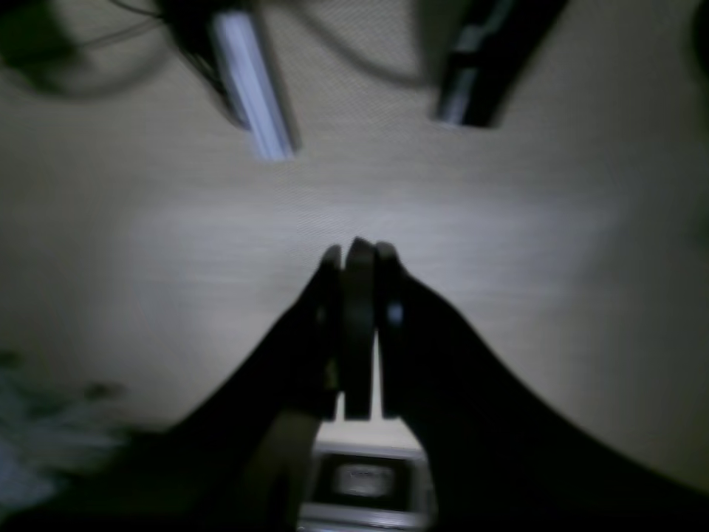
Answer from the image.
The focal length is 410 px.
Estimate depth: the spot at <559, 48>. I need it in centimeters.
Roughly 57.5 cm from the viewpoint.
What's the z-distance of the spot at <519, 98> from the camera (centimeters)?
Around 63.1 cm.
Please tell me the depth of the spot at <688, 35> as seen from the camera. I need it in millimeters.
Somewhere near 538 mm.
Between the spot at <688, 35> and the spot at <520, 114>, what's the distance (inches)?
About 9.2 in.
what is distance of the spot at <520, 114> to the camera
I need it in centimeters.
That's 64.7 cm.
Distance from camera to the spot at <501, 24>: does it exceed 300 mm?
Yes.
